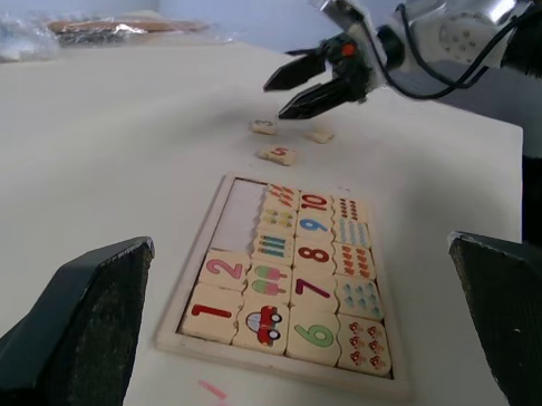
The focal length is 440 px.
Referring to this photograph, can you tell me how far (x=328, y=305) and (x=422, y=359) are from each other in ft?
0.19

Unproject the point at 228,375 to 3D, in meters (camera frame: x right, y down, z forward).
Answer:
(-0.020, 0.082, 0.208)

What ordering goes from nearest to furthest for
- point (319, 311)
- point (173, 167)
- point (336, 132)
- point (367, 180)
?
point (319, 311)
point (173, 167)
point (367, 180)
point (336, 132)

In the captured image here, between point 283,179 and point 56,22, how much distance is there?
1.611ft

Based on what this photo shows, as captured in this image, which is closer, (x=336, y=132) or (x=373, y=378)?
(x=373, y=378)

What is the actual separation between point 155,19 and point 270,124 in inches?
19.45

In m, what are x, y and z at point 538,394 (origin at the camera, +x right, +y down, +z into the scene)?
(0.044, 0.032, 0.073)

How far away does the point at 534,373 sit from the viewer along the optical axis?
0.241 feet

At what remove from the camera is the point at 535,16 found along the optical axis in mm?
373

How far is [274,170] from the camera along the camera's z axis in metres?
0.41

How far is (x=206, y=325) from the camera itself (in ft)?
0.75

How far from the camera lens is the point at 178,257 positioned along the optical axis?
0.893 ft

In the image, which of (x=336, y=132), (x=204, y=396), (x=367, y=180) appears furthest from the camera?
(x=336, y=132)

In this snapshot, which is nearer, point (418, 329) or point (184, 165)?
point (418, 329)

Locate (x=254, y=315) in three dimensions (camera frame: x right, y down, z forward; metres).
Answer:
(-0.009, 0.061, 0.242)

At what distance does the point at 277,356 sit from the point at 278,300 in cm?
4.0

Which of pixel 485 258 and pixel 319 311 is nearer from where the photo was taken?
pixel 485 258

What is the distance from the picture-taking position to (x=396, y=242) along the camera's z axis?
1.121 ft

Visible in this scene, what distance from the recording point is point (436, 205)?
41.3 centimetres

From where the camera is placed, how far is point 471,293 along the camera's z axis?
0.09 metres

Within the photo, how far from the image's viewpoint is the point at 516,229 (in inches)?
15.95

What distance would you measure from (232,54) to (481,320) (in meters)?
0.76

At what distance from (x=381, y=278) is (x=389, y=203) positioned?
0.12 metres
